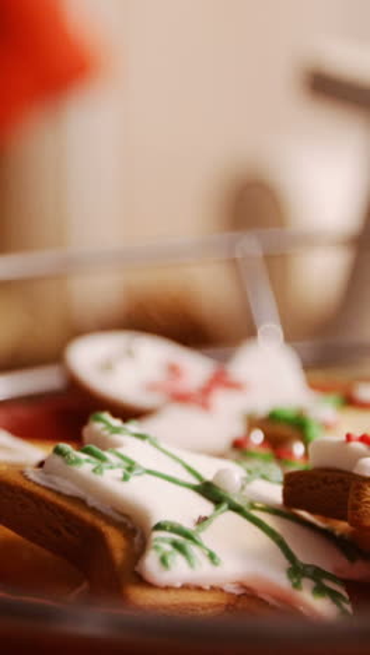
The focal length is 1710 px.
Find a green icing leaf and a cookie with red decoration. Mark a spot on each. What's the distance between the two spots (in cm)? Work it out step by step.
Green icing leaf: at (297, 423), depth: about 46.7 cm
Cookie with red decoration: at (140, 371), depth: about 50.5 cm
Difference in the image plane: about 4.6 cm
Depth difference = 50.5 - 46.7 = 3.8 cm
Straight-line distance = sqrt(difference in the image plane^2 + depth difference^2) = sqrt(4.6^2 + 3.8^2) = 6.0 cm
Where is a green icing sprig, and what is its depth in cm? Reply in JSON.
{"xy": [210, 494], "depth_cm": 39.6}
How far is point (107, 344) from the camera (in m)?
0.520
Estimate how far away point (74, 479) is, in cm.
39.2
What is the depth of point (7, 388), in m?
0.524
